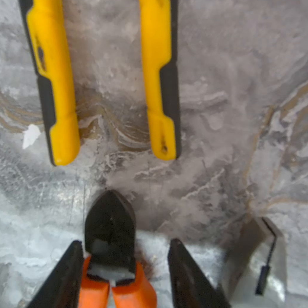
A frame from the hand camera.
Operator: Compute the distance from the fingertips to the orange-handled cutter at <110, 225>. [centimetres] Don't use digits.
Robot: two centimetres
